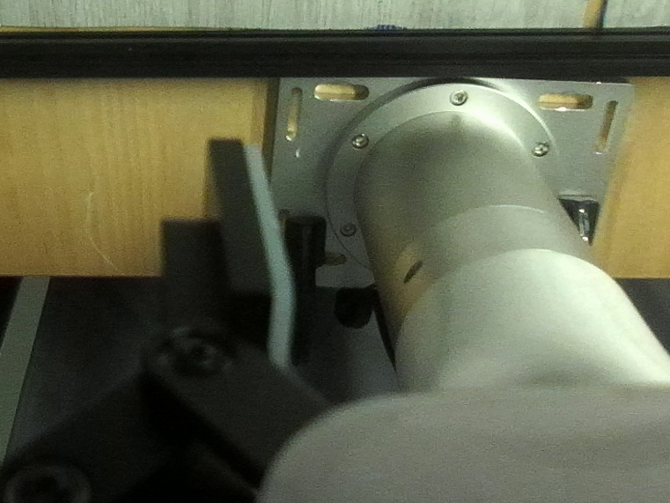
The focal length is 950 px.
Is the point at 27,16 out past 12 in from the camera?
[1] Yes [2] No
[1]
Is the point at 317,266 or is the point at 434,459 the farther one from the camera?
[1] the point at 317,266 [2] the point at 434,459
[1]
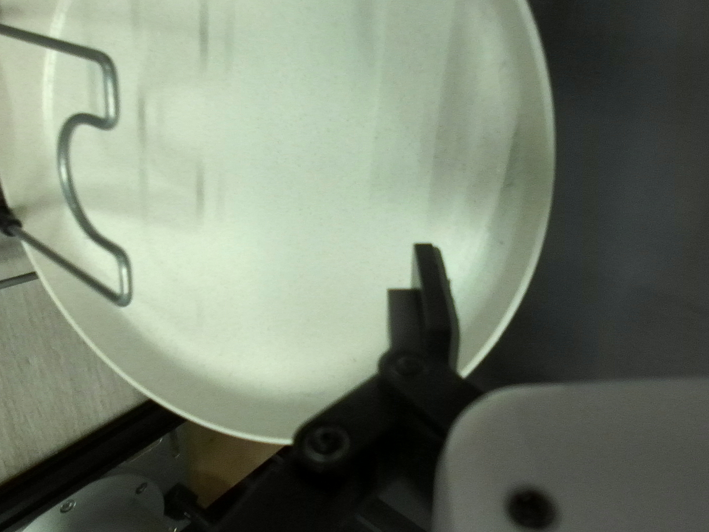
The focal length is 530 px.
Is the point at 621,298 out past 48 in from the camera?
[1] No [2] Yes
[1]
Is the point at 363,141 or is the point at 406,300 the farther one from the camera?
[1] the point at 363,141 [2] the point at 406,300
[1]
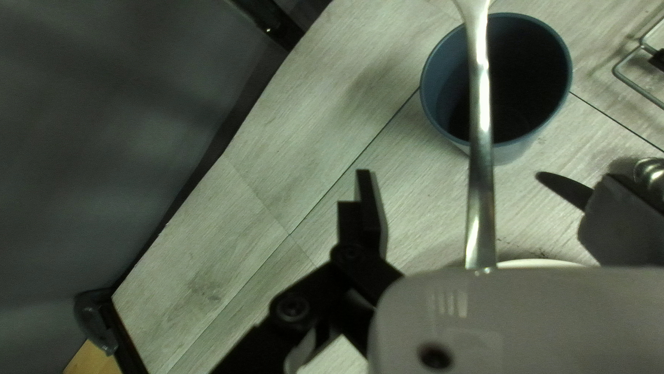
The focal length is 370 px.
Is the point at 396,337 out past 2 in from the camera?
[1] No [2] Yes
[2]
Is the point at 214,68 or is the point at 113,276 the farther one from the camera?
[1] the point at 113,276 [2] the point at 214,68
[1]
